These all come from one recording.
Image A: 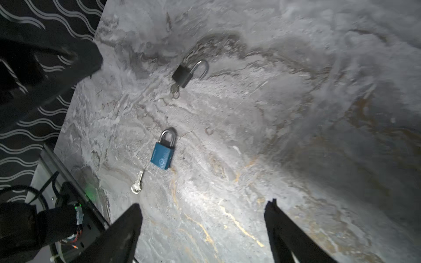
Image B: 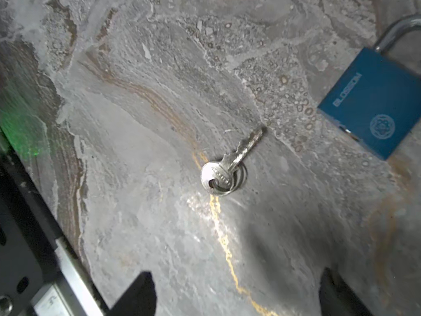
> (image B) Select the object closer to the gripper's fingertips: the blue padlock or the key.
the key
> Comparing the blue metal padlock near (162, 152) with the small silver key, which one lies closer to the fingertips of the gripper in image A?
the blue metal padlock
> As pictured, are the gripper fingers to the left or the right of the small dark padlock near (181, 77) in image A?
right
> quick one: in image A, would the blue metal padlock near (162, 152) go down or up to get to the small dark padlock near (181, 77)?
up
